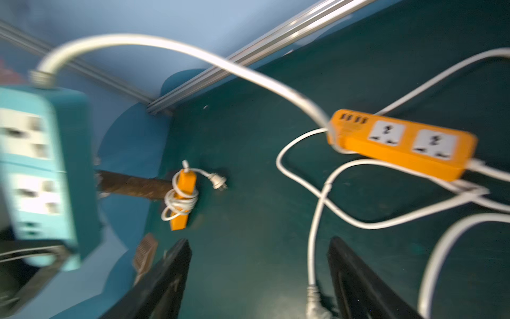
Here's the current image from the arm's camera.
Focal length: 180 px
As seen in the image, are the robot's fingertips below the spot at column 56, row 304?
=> no
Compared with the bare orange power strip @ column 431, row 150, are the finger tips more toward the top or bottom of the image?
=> bottom
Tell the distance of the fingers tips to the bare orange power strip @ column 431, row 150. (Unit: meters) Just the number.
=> 0.245
